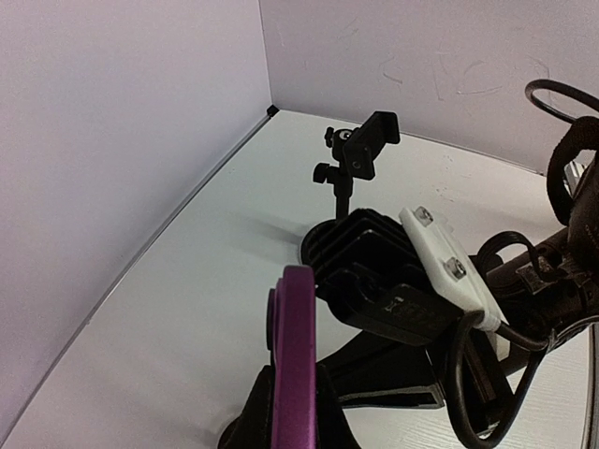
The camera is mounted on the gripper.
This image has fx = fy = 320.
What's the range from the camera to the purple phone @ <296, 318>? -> approx. 0.063 meters
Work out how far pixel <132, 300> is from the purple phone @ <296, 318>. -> approx. 0.448 meters
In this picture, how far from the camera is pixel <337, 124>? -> approx. 0.690 meters
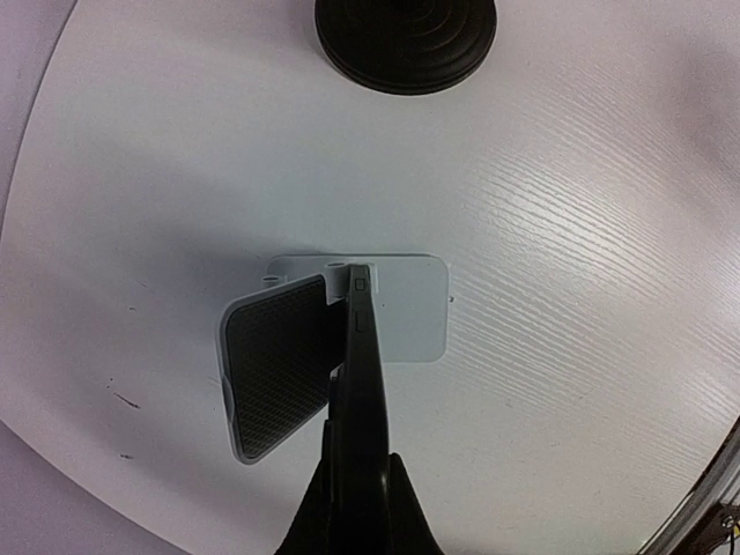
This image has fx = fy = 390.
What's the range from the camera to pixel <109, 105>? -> approx. 0.235 meters
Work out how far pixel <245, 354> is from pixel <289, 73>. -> approx. 0.181 meters
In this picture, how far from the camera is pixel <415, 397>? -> approx. 0.252 meters
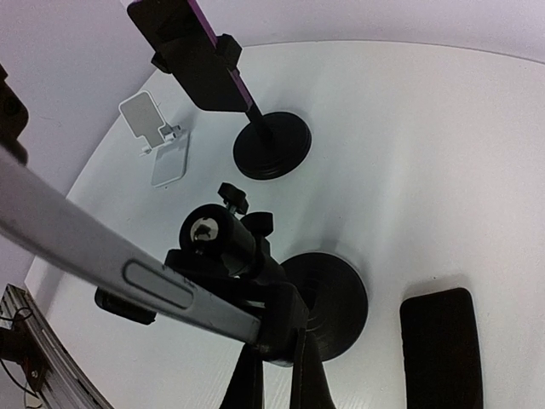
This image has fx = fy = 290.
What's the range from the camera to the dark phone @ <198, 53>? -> approx. 0.222 meters
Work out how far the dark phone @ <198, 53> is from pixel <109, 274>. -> approx. 0.229 meters
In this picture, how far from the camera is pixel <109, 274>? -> approx. 0.044 meters
